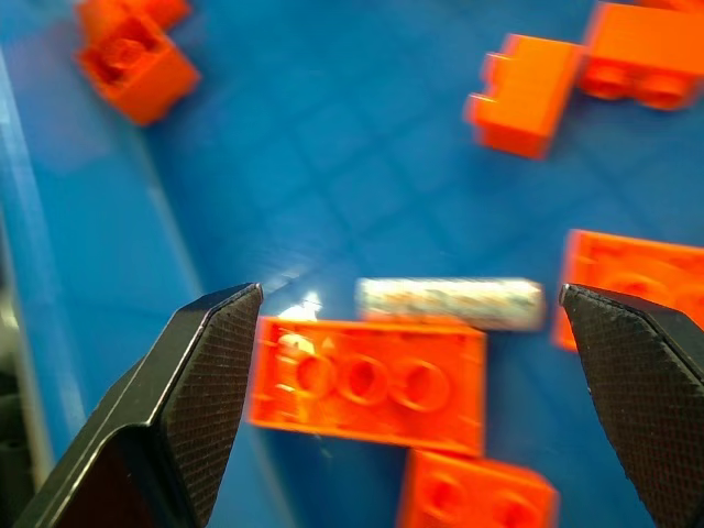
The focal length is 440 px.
What's the z-distance of the point at <47, 307> from the camera?
A) 5.7 inches
B) 3.8 inches
Answer: B
Looking at this photo, what's the depth of the long brick at <367, 382>?
A) 4.7 inches
B) 2.8 inches
C) 7.9 inches
D) 13.1 inches
Answer: A
Is the point at <62, 407> nearer than 2 inches to the camera or not?
A) No
B) Yes
Answer: A
Which sits further from the lens, the point at <229, 190> or the point at <535, 384>?
A) the point at <229, 190>
B) the point at <535, 384>
Answer: A
